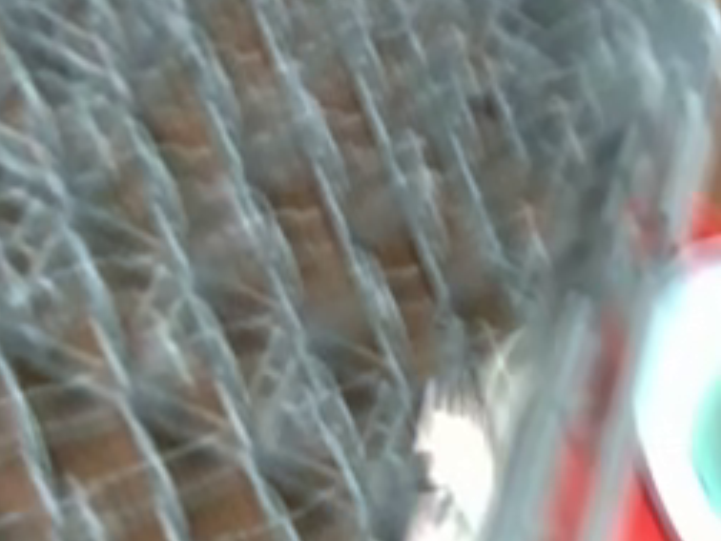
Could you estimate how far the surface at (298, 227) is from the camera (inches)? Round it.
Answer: 16 inches
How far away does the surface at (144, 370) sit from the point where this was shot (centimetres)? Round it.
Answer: 37 centimetres
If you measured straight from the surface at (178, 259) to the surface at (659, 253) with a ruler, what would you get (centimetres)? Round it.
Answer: 20 centimetres
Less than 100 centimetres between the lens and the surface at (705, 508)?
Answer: Yes
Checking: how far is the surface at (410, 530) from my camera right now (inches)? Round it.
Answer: 15 inches
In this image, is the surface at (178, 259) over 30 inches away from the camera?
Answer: No
